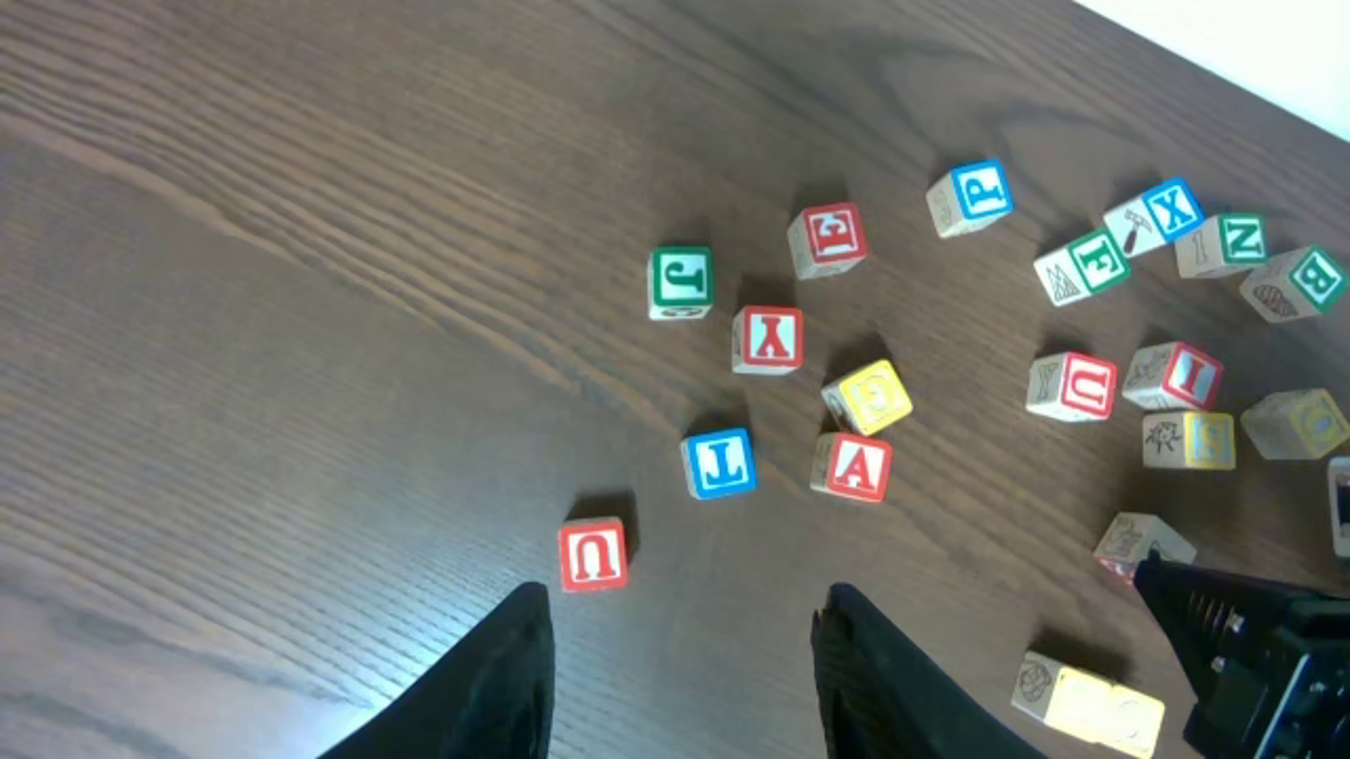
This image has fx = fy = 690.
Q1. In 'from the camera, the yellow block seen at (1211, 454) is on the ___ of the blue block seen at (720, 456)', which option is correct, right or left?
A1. right

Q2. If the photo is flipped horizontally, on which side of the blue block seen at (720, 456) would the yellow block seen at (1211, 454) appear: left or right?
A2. left

